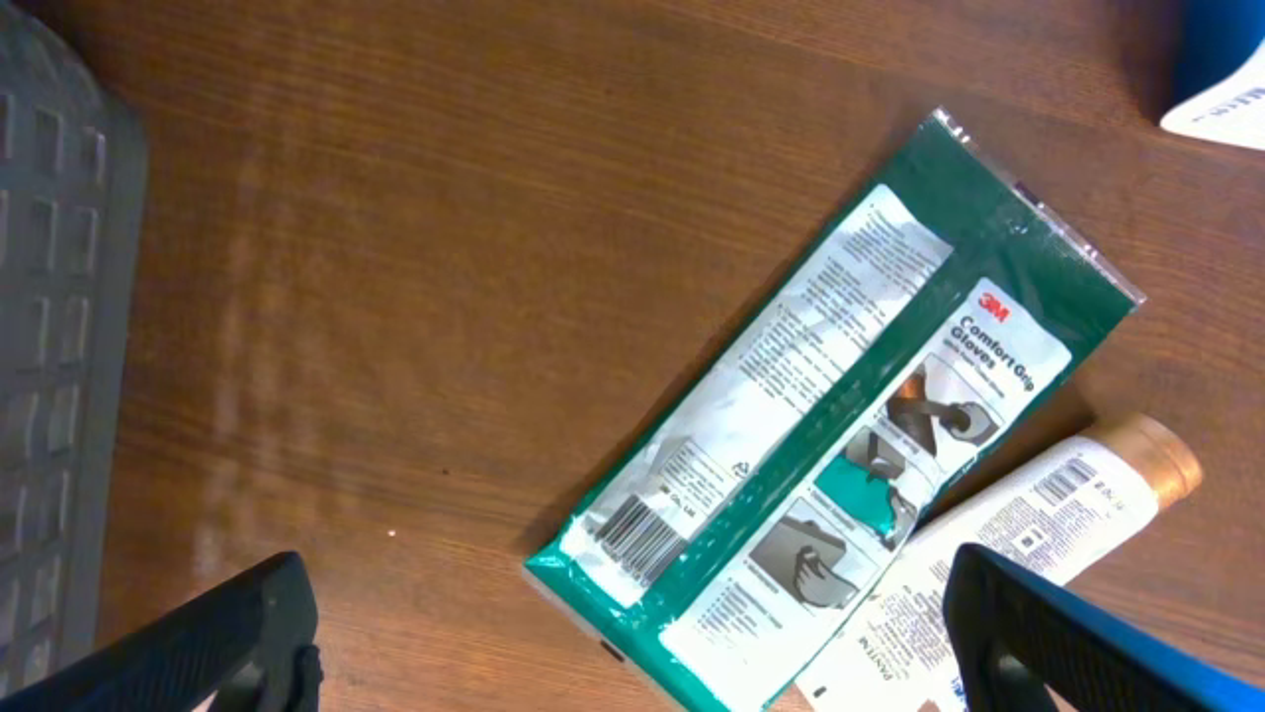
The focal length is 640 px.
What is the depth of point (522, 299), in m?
0.323
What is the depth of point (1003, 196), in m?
0.320
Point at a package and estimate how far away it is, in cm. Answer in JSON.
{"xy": [945, 303], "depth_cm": 31.9}
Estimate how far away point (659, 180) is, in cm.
32.4
